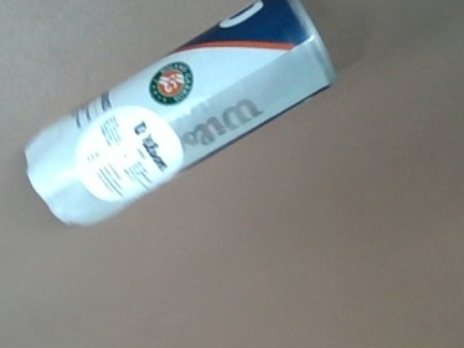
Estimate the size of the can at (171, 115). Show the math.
Real span ≈ 21.0 cm
Edge pixels: (40, 194), (315, 29)
Span in the image = √((315 − 40)² + (194 − 29)²) = 321 px
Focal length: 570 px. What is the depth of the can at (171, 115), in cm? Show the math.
Distance from the camera = focal length × real span / span in the image = 570 × 21.0 / 321 = 37.3 cm
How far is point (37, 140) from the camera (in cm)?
39.1
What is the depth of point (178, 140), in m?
0.372
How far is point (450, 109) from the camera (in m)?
0.450
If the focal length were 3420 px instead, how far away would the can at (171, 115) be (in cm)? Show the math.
Distance from the camera = focal length × real span / span in the image = 3420 × 21.0 / 321 = 223.7 cm
